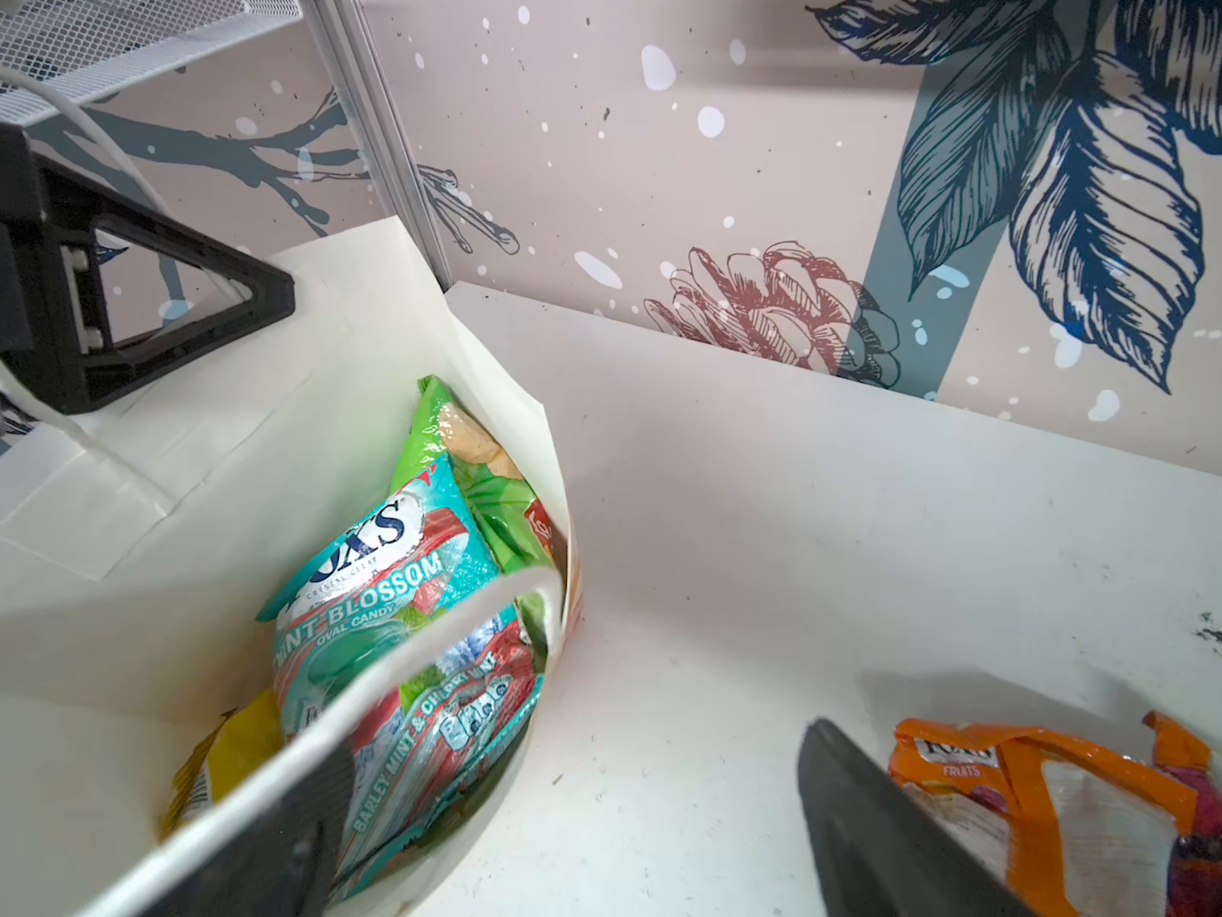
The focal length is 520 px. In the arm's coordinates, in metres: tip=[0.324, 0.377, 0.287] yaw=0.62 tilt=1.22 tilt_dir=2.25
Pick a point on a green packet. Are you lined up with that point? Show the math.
Green packet: pixel (473, 461)
Going straight down, the gripper lands at: (650, 888)
Offset right in the picture ≈ -0.069 m
Offset up in the picture ≈ 0.161 m
Picture right, in the arm's axes = (cos(yaw), sin(yaw)) = (cos(0.62), sin(0.62)) = (0.814, 0.581)
Picture up, in the arm's axes = (-sin(yaw), cos(yaw)) = (-0.581, 0.814)
Move = offset right × picture right + offset up × picture up = -0.069 × (0.814, 0.581) + 0.161 × (-0.581, 0.814) = (-0.150, 0.091) m
New position = tip + move = (0.324, 0.377) + (-0.150, 0.091) = (0.174, 0.468) m
Distance to move = √((-0.150)² + 0.091²) = 0.175 m
Lined up (within 0.02 m)? 0.175 ≥ 0.02, so no
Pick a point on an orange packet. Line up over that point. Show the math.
Orange packet: pixel (1036, 801)
Going straight down, the gripper lands at: (650, 888)
Offset right in the picture ≈ 0.201 m
Offset up in the picture ≈ 0.025 m
Picture right, in the arm's axes = (cos(yaw), sin(yaw)) = (cos(0.62), sin(0.62)) = (0.814, 0.581)
Picture up, in the arm's axes = (-sin(yaw), cos(yaw)) = (-0.581, 0.814)
Move = offset right × picture right + offset up × picture up = 0.201 × (0.814, 0.581) + 0.025 × (-0.581, 0.814) = (0.149, 0.137) m
New position = tip + move = (0.324, 0.377) + (0.149, 0.137) = (0.473, 0.514) m
Distance to move = √(0.149² + 0.137²) = 0.202 m
Lined up to begin with (within 0.02 m)? 0.202 ≥ 0.02, so no
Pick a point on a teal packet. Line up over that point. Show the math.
Teal packet: pixel (393, 604)
Going straight down, the gripper lands at: (650, 888)
Offset right in the picture ≈ -0.102 m
Offset up in the picture ≈ 0.089 m
Picture right, in the arm's axes = (cos(yaw), sin(yaw)) = (cos(0.62), sin(0.62)) = (0.814, 0.581)
Picture up, in the arm's axes = (-sin(yaw), cos(yaw)) = (-0.581, 0.814)
Move = offset right × picture right + offset up × picture up = -0.102 × (0.814, 0.581) + 0.089 × (-0.581, 0.814) = (-0.135, 0.013) m
New position = tip + move = (0.324, 0.377) + (-0.135, 0.013) = (0.189, 0.390) m
Distance to move = √((-0.135)² + 0.013²) = 0.136 m
Lined up to begin with (within 0.02 m)? 0.136 ≥ 0.02, so no
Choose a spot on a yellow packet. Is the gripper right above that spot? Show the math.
Yellow packet: pixel (227, 755)
Going straight down, the gripper lands at: (650, 888)
Offset right in the picture ≈ -0.174 m
Offset up in the picture ≈ 0.036 m
Picture right, in the arm's axes = (cos(yaw), sin(yaw)) = (cos(0.62), sin(0.62)) = (0.814, 0.581)
Picture up, in the arm's axes = (-sin(yaw), cos(yaw)) = (-0.581, 0.814)
Move = offset right × picture right + offset up × picture up = -0.174 × (0.814, 0.581) + 0.036 × (-0.581, 0.814) = (-0.163, -0.072) m
New position = tip + move = (0.324, 0.377) + (-0.163, -0.072) = (0.161, 0.305) m
Distance to move = √((-0.163)² + (-0.072)²) = 0.178 m
Lined up (within 0.02 m)? 0.178 ≥ 0.02, so no
